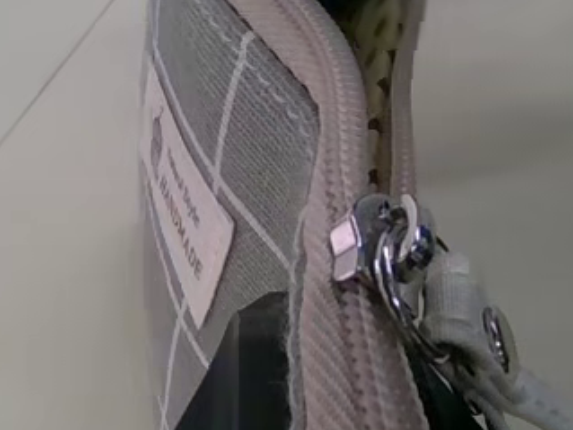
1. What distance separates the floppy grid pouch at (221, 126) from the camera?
Depth: 11.5 centimeters.
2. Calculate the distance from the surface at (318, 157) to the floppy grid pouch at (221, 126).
About 3.5 centimeters, straight-line.
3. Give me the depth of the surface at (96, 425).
19.1 centimeters or so.
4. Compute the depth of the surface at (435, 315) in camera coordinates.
Its depth is about 6.6 centimeters.
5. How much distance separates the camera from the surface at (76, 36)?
Roughly 41.2 centimeters.
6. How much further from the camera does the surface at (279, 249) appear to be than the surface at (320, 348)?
3.6 centimeters more distance.
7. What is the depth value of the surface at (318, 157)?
Estimated at 8.4 centimeters.
